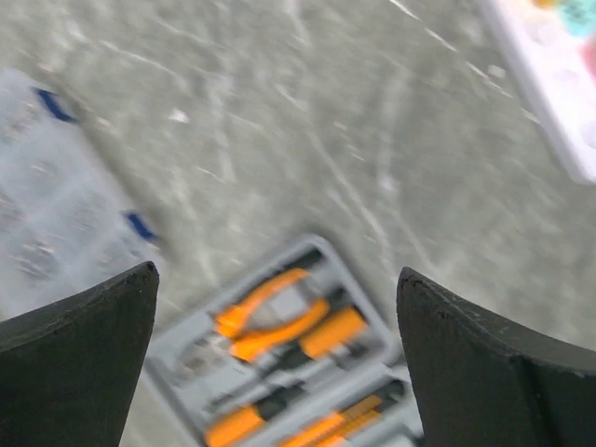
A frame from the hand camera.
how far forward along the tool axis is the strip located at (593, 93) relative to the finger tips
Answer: 7 inches
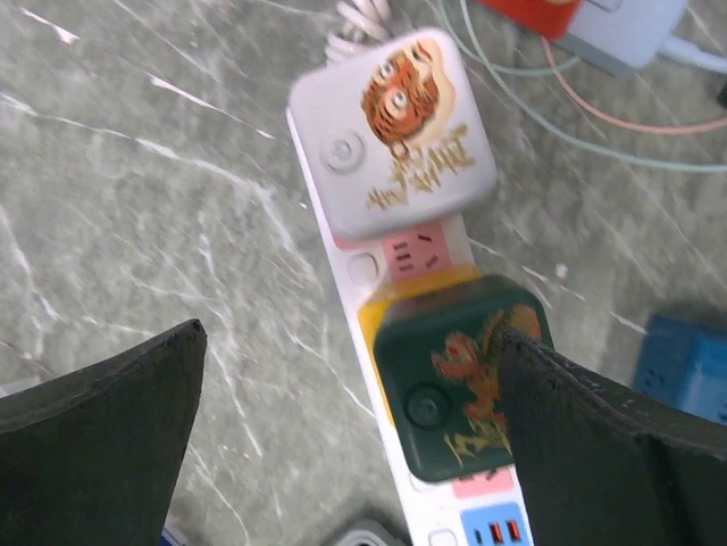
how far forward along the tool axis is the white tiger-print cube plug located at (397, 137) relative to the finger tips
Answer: 2 inches
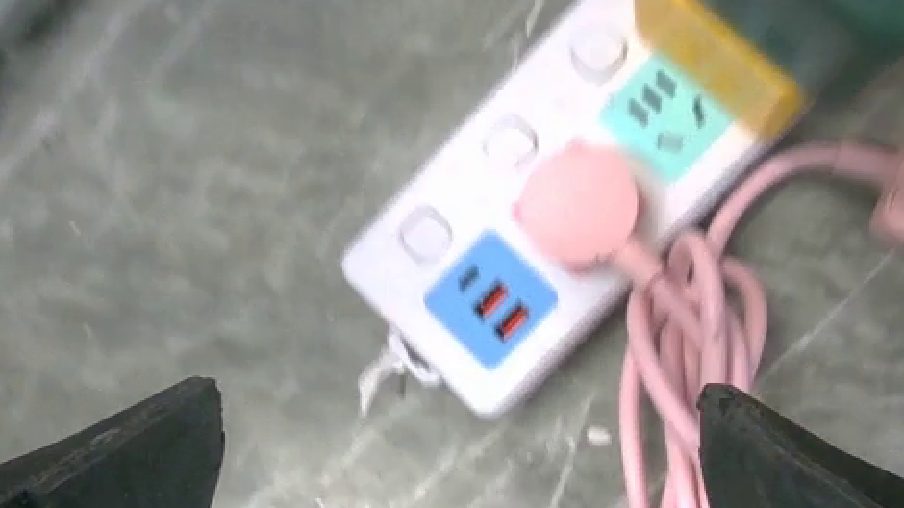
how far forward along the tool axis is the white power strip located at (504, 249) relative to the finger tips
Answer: 4 inches
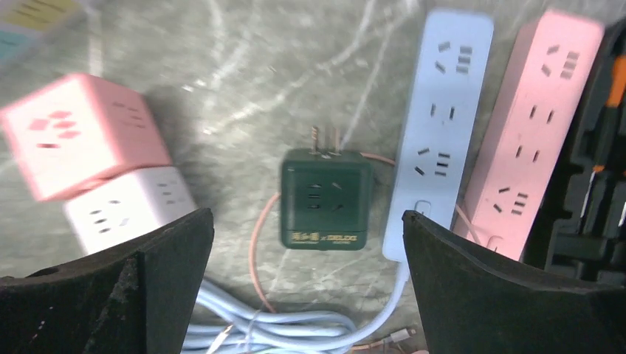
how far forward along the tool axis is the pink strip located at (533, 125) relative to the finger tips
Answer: 3 inches
